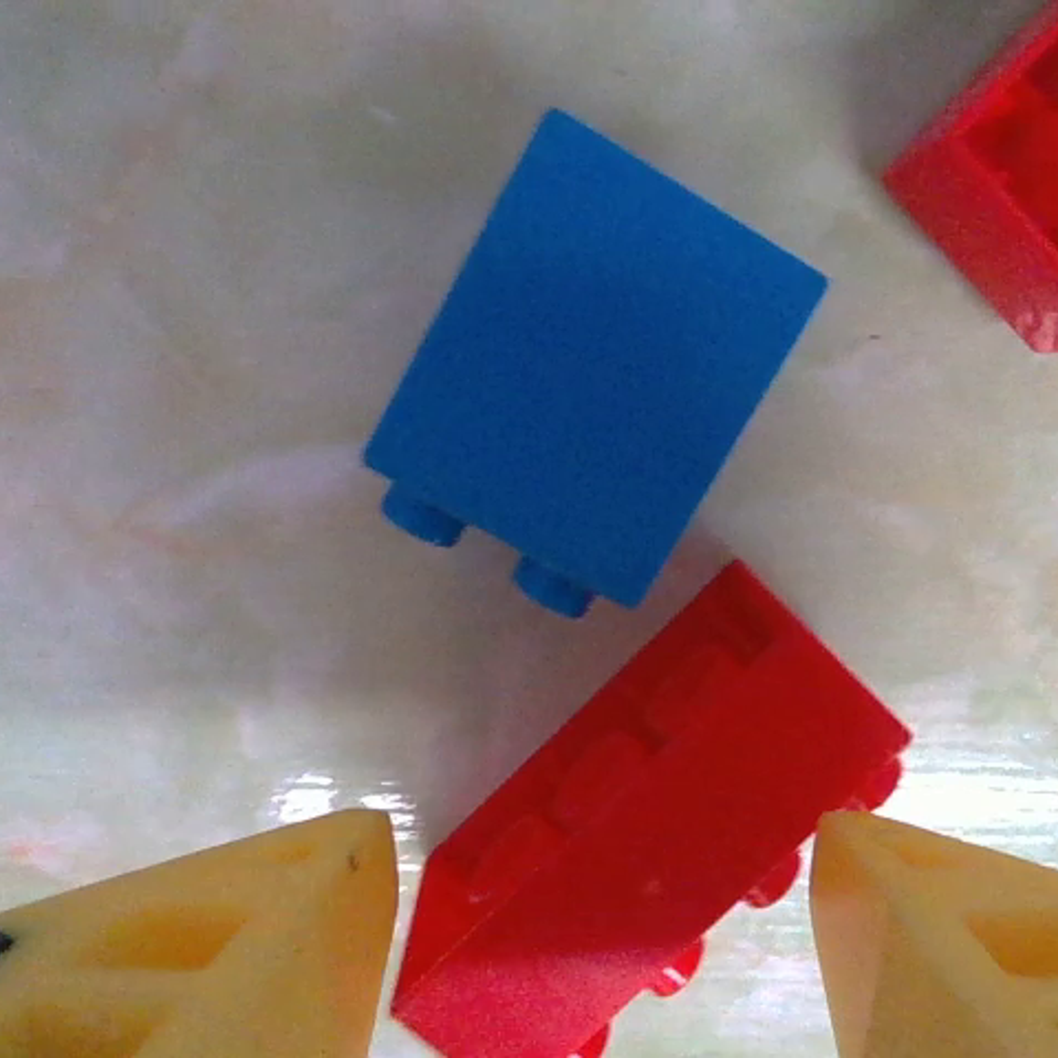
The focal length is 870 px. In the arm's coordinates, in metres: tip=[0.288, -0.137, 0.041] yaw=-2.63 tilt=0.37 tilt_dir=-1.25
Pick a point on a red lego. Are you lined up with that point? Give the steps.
Red lego: pixel (668, 805)
Spot straight below the gripper: (602, 799)
Gap right in the image ~ 0.007 m
Gap up in the image ~ 0.001 m
Image right, in the arm's axes = (cos(yaw), sin(yaw)) = (cos(-2.63), sin(-2.63)) = (-0.872, -0.490)
Image up, in the arm's axes = (-sin(yaw), cos(yaw)) = (0.490, -0.872)
Move = gap right * image right + gap up * image up = 0.007 * (-0.872, -0.490) + 0.001 * (0.490, -0.872) = (-0.006, -0.004) m
Goal = tip + move = (0.288, -0.137) + (-0.006, -0.004) = (0.282, -0.141) m
Length of the move = sqrt((-0.006)**2 + (-0.004)**2) = 0.007 m
Lined up (within 0.02 m)? 0.007 < 0.02, so yes
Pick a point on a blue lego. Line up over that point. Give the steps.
Blue lego: pixel (616, 329)
Spot straight below the gripper: (602, 799)
Gap right in the image ~ 0.001 m
Gap up in the image ~ 0.050 m
Image right, in the arm's axes = (cos(yaw), sin(yaw)) = (cos(-2.63), sin(-2.63)) = (-0.872, -0.490)
Image up, in the arm's axes = (-sin(yaw), cos(yaw)) = (0.490, -0.872)
Move = gap right * image right + gap up * image up = 0.001 * (-0.872, -0.490) + 0.050 * (0.490, -0.872) = (0.024, -0.044) m
Goal = tip + move = (0.288, -0.137) + (0.024, -0.044) = (0.312, -0.181) m
Length of the move = sqrt(0.024**2 + (-0.044)**2) = 0.050 m
Lined up to begin with (within 0.02 m)? 0.050 >= 0.02, so no
